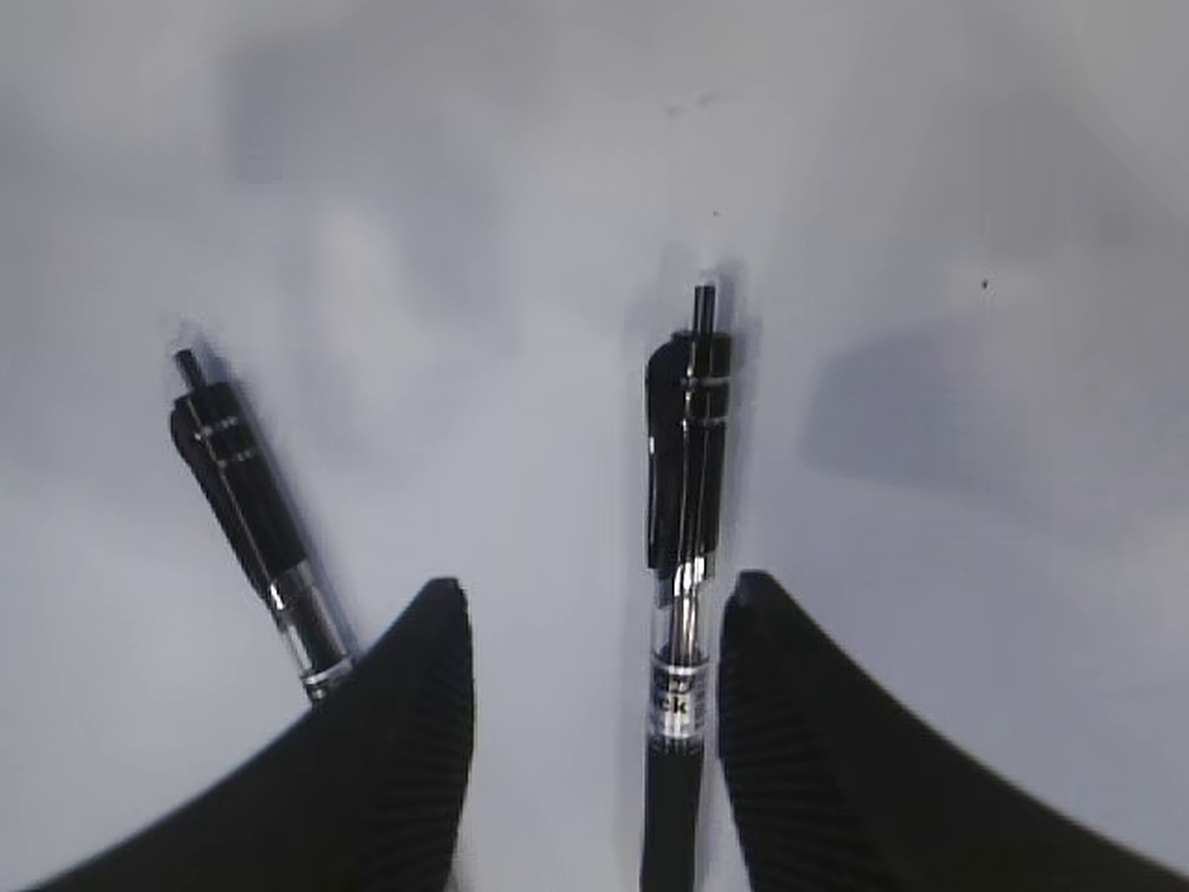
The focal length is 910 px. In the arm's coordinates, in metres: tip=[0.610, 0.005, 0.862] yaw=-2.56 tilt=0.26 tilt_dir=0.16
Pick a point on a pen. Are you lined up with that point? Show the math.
Pen: pixel (216, 441)
Going straight down, the gripper lands at: (654, 450)
Error right in the image ≈ -0.093 m
Error up in the image ≈ -0.005 m
Image right, in the arm's axes = (cos(yaw), sin(yaw)) = (cos(-2.56), sin(-2.56)) = (-0.836, -0.549)
Image up, in the arm's axes = (-sin(yaw), cos(yaw)) = (0.549, -0.836)
Move = error right × image right + error up × image up = -0.093 × (-0.836, -0.549) + (-0.005) × (0.549, -0.836) = (0.075, 0.055) m
Goal = tip + move = (0.610, 0.005) + (0.075, 0.055) = (0.685, 0.060) m
Length of the move = √(0.075² + 0.055²) = 0.093 m
Lined up (within 0.02 m)? 0.093 ≥ 0.02, so no
